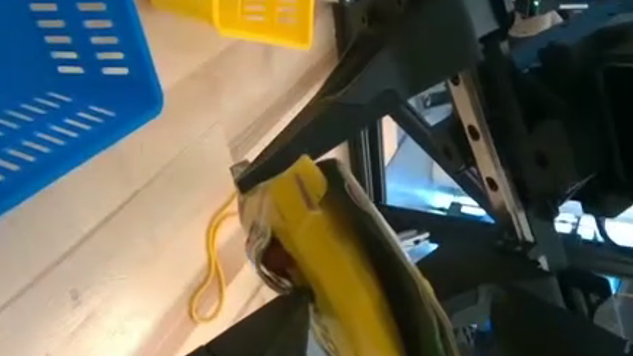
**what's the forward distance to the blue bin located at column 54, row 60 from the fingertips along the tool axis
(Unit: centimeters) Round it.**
14 cm.

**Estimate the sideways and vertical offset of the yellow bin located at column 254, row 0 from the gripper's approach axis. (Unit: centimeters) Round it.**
Aligning the claw with the yellow bin located at column 254, row 0 in the gripper's frame takes 9 cm left and 9 cm up.

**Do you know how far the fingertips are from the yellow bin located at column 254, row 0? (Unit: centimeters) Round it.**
Around 31 cm to the yellow bin located at column 254, row 0.

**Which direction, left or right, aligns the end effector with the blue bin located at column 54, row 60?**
It's left for the blue bin located at column 54, row 60.

